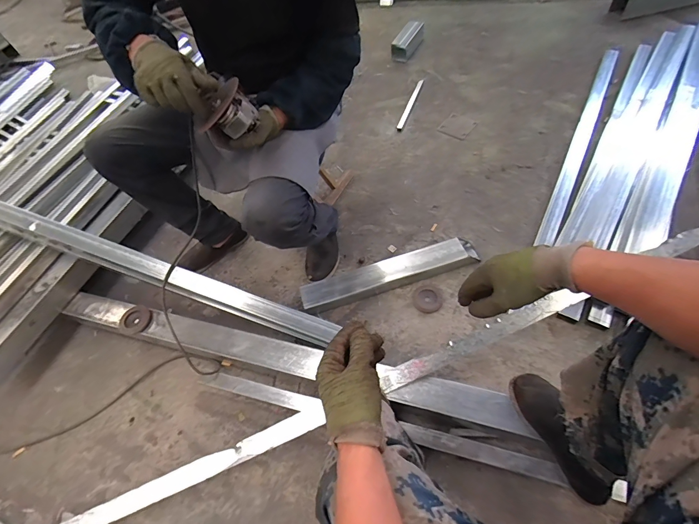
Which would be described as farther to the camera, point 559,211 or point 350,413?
point 559,211

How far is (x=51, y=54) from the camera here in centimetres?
206.5

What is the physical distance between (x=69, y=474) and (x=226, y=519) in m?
0.440

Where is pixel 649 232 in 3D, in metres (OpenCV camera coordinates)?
(0.977, -0.097, 1.164)

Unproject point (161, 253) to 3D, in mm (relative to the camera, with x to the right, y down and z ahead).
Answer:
(-657, -30, 1247)

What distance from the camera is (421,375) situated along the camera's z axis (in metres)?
0.836

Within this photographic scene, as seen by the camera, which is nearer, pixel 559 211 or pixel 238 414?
pixel 238 414

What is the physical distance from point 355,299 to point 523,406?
1.669 feet

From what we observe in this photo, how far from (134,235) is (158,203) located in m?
0.366

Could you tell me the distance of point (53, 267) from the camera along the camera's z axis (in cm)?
106.3

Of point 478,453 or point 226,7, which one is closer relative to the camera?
point 226,7

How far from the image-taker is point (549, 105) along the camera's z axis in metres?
1.418

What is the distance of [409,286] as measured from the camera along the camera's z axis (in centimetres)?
108.4

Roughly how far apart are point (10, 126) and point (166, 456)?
1.722 m

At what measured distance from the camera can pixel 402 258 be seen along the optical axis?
3.495 ft

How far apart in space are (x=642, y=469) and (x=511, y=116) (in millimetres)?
1322

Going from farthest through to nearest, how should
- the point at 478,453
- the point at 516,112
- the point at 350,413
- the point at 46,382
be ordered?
the point at 516,112
the point at 46,382
the point at 478,453
the point at 350,413

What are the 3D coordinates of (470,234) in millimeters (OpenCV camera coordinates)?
(386, -88, 1140)

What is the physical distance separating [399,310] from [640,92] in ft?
4.354

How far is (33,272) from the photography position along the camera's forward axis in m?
1.045

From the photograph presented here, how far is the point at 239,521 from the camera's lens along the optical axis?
0.811 m

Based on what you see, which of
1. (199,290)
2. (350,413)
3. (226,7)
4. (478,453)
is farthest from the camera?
(199,290)

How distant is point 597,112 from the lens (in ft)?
4.625
